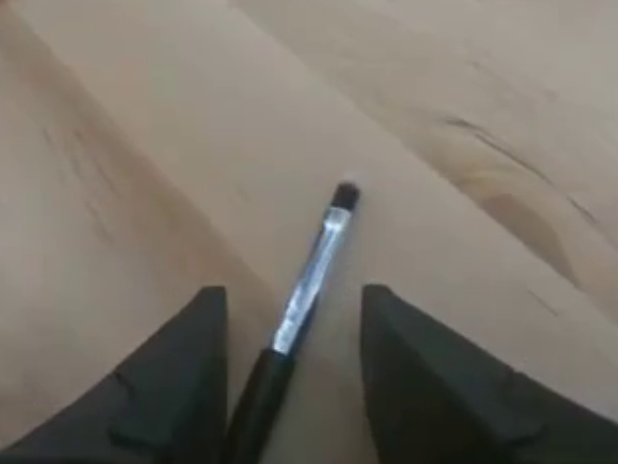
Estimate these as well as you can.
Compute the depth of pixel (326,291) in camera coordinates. Approximately 11.6 centimetres
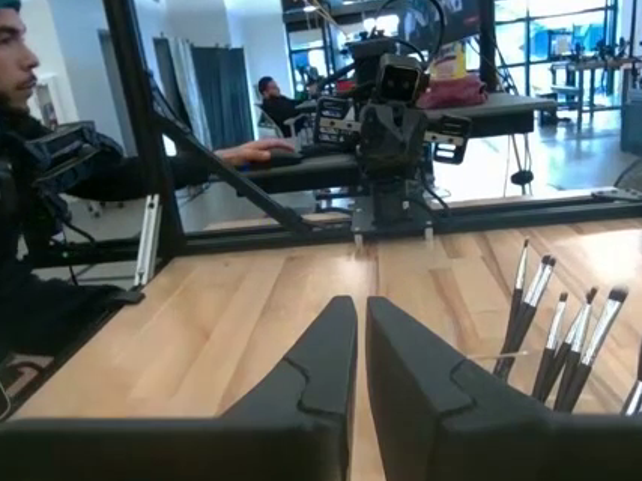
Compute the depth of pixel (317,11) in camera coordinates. Approximately 446.1 centimetres
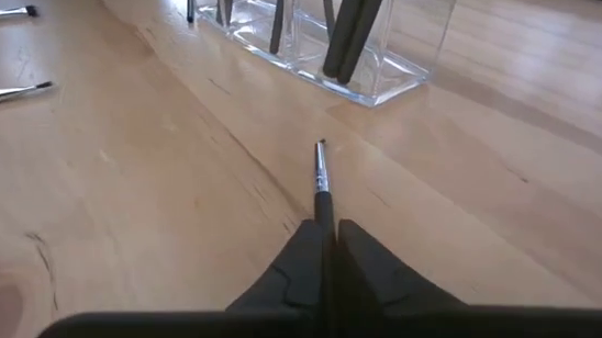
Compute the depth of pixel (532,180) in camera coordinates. Approximately 13.3 centimetres
